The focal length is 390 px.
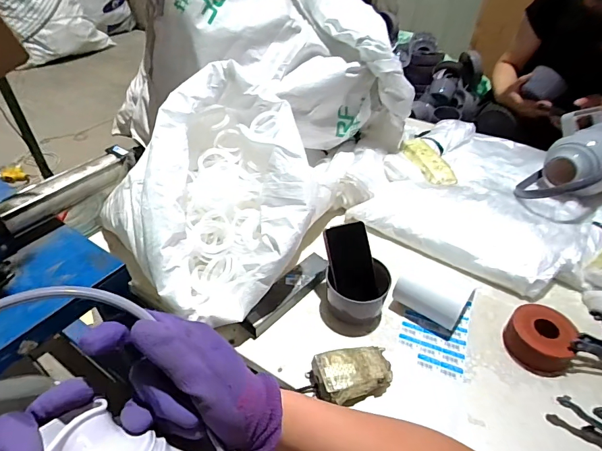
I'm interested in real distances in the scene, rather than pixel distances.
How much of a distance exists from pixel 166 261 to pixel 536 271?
0.657 meters

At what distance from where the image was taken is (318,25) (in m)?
0.959

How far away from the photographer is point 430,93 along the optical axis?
1633mm

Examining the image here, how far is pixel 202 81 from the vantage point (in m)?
0.674

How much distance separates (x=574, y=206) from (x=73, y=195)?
1033 mm

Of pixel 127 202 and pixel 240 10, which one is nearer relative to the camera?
pixel 127 202

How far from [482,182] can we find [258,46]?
0.587 m

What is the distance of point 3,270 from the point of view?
0.653 meters

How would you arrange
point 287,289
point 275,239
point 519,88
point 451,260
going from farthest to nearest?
point 519,88, point 451,260, point 287,289, point 275,239

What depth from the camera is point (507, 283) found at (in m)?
0.738

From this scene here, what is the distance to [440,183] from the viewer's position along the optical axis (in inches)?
35.13

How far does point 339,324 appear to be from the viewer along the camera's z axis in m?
0.670

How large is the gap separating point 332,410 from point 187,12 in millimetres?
751

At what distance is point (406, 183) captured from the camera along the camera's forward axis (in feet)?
2.945

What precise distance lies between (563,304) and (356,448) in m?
0.567

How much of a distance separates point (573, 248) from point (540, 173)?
227 millimetres

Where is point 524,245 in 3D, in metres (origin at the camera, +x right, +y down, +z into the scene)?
(0.432, 0.039, 0.749)

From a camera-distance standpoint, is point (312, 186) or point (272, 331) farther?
point (312, 186)

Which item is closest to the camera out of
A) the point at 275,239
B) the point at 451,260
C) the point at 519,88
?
the point at 275,239

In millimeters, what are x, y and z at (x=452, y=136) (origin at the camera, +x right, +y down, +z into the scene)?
(411, -240, 1049)

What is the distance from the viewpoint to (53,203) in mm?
716

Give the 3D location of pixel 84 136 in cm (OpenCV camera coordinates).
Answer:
(-126.4, -52.3, 226.1)

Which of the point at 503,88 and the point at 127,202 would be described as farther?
the point at 503,88
